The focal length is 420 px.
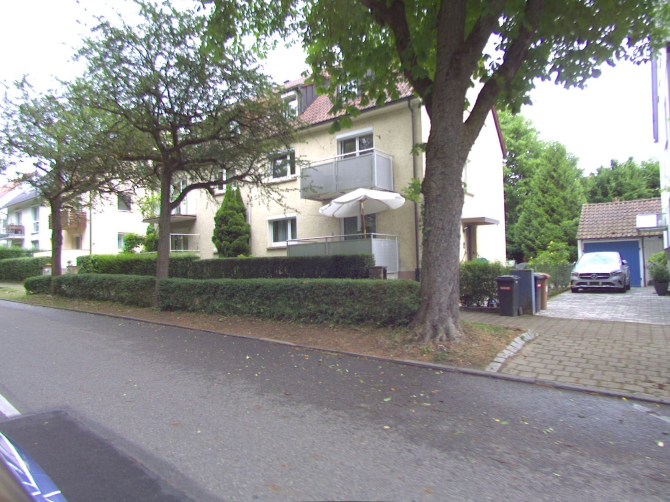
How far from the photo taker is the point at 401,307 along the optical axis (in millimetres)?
7082

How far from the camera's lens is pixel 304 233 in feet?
59.1

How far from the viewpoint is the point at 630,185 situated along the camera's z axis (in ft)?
99.0

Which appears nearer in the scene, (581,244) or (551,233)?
(581,244)

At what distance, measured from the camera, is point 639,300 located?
12069 millimetres

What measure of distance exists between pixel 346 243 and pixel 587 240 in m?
13.2

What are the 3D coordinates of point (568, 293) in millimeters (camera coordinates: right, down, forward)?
(8816, 1567, 15453)

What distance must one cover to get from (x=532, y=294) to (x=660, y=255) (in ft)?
32.5

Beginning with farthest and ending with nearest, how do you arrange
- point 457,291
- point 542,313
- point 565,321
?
point 542,313 > point 565,321 > point 457,291

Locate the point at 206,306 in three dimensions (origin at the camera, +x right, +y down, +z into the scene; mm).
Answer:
(-3355, 1410, 11057)

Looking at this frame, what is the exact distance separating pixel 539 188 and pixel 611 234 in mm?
6358

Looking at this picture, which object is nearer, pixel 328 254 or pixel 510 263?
pixel 510 263

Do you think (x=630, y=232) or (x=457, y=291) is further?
(x=630, y=232)

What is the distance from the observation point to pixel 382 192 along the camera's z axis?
13.7 m

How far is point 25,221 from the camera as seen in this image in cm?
3821

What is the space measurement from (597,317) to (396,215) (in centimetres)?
764

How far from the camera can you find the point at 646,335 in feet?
22.7

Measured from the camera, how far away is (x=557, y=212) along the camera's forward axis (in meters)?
23.8

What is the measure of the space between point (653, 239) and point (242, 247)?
1869 cm

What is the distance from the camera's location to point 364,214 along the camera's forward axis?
51.1 ft

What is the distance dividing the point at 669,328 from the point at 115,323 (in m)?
12.3

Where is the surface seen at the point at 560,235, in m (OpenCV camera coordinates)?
(12.45, -0.82, 22.64)

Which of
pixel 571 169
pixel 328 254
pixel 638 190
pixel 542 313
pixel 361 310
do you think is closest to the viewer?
pixel 361 310
